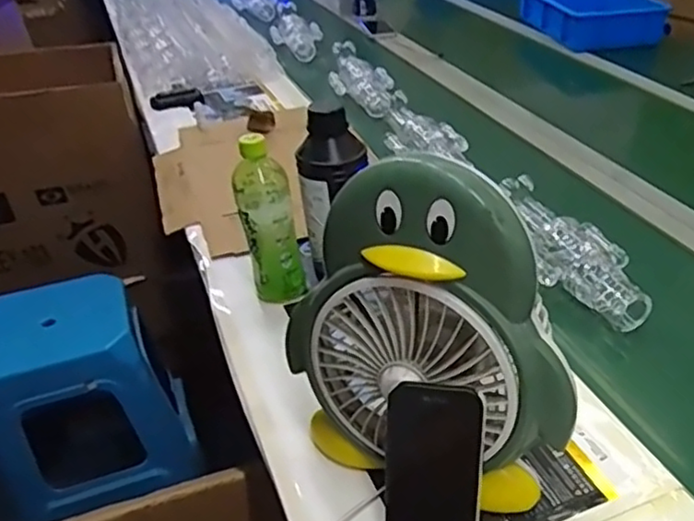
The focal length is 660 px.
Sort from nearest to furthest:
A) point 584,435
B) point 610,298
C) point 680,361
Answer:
1. point 584,435
2. point 610,298
3. point 680,361

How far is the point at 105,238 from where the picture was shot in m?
1.609

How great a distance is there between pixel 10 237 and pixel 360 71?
83.6cm

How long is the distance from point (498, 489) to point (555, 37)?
4.889ft

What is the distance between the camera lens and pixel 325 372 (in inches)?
22.84

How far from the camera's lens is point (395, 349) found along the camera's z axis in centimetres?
52.2

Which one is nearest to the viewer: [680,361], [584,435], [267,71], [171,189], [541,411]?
[541,411]

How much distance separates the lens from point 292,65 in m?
1.850

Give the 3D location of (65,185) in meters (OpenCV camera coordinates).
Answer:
(-0.607, -0.153, 1.581)

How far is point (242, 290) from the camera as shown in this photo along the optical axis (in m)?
0.981

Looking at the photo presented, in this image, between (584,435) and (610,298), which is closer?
(584,435)

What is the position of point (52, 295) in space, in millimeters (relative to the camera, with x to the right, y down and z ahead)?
(-584, 79, 1420)

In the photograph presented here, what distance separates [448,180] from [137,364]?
979 mm

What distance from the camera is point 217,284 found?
0.981 m

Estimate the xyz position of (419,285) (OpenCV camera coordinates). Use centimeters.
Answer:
(5.5, 1.9, 49.5)

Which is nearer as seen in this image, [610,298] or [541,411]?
[541,411]

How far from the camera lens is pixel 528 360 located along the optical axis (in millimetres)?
489

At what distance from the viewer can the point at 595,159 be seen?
1.143m

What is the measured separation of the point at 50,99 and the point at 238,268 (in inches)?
28.93

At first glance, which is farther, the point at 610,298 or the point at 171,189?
the point at 171,189

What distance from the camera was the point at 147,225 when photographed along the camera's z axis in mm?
1614

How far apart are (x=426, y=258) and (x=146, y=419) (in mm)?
1018

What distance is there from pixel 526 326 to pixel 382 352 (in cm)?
11.9
